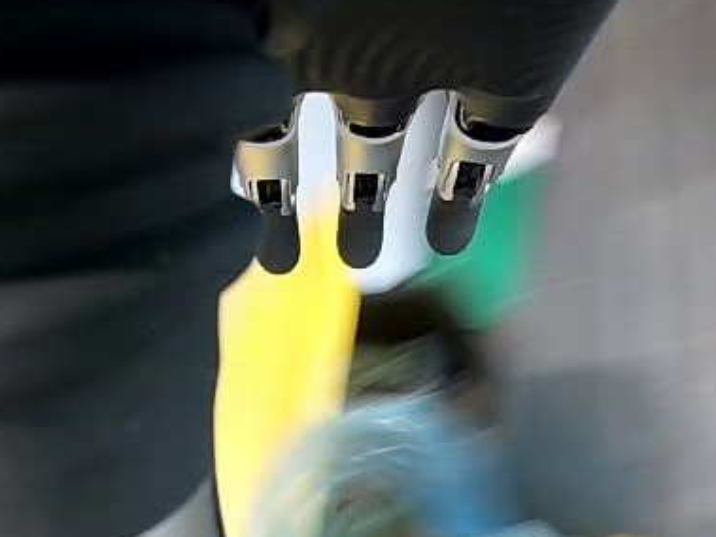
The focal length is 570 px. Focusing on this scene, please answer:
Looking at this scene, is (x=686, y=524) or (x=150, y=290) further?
(x=686, y=524)

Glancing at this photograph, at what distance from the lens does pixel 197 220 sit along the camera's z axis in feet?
0.203

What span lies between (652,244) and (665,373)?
0.160 meters

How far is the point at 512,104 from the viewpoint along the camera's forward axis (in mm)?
103

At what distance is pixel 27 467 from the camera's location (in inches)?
2.29

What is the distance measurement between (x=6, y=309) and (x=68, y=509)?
0.025 meters

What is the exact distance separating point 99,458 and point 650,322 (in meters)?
0.700

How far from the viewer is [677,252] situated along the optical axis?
2.201 feet

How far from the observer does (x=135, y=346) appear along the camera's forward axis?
5.9 centimetres

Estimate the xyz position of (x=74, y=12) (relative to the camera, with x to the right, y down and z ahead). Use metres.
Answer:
(-0.023, -0.021, 0.046)

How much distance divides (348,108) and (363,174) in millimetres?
32

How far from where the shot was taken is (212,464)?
0.078 meters

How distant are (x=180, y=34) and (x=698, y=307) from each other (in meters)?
0.694

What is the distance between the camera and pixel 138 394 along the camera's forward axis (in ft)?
0.204

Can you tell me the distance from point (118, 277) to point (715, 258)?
0.712 m

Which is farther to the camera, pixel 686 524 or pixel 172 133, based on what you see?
pixel 686 524

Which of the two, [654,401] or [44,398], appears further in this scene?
[654,401]

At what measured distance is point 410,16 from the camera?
7.2cm

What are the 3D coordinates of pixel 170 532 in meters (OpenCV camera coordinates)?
(-0.024, 0.033, 0.070)

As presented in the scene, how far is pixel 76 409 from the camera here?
2.29 inches

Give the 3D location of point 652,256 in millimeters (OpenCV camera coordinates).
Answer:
(349, -13, 690)
